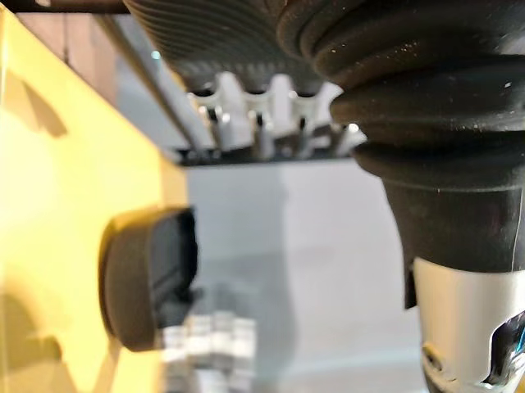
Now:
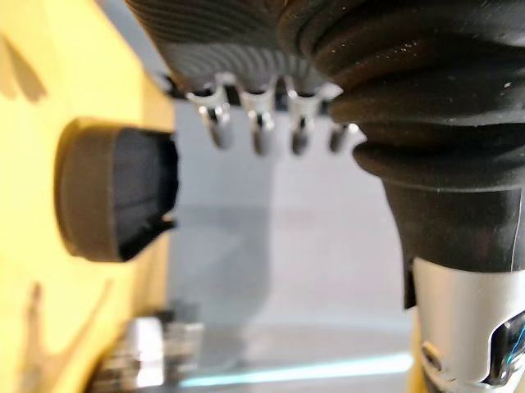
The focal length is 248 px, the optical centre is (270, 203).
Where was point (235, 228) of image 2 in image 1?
[254, 276]
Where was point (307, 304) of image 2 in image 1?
[340, 346]
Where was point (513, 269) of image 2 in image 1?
on the gripper
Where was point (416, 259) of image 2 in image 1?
on the gripper
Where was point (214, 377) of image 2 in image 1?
out of view
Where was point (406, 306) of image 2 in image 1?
on the gripper
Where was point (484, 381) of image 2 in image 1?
on the gripper
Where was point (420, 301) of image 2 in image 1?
on the gripper
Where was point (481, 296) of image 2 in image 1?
on the gripper
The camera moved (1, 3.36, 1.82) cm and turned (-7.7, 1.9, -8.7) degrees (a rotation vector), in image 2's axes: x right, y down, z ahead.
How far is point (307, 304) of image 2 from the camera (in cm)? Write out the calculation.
Same point in image 1: (340, 346)
Lens distortion: small
Without the rotation = (340, 346) rotated by (7.7, -1.9, 8.7) degrees = (309, 311)
Disparity in y = 311 - 304 = 7 px, too small to triangulate
Estimated depth ≈ 90.4 cm
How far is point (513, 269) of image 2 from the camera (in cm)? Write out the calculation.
Same point in image 1: it moves with the camera, so can't triangulate
Estimated depth ≈ 6.5 cm
